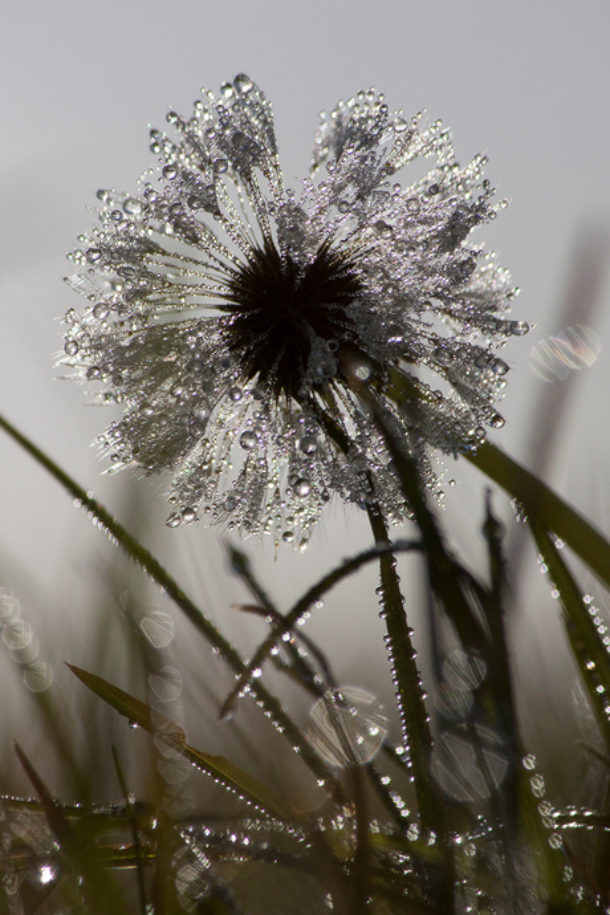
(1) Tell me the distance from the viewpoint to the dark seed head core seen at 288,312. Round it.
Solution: 3 inches
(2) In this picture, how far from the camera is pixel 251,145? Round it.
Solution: 3 inches
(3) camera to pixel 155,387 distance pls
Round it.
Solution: 3 inches
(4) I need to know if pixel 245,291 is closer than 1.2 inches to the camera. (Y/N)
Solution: N
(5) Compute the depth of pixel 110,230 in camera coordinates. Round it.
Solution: 3 inches
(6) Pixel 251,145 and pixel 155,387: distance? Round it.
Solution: 1 inch
